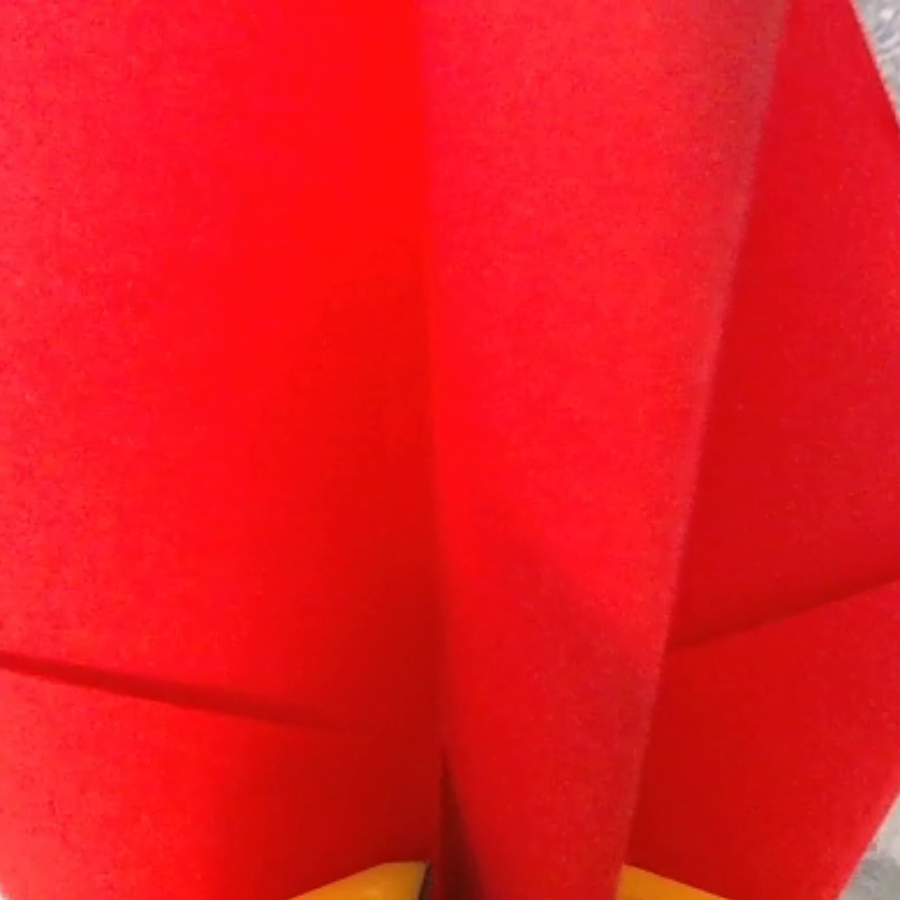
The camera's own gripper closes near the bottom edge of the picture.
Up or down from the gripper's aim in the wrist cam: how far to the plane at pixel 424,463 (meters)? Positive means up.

0.042

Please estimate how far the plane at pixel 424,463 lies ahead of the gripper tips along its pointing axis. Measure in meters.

0.015

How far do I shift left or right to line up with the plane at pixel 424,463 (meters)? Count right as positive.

-0.006

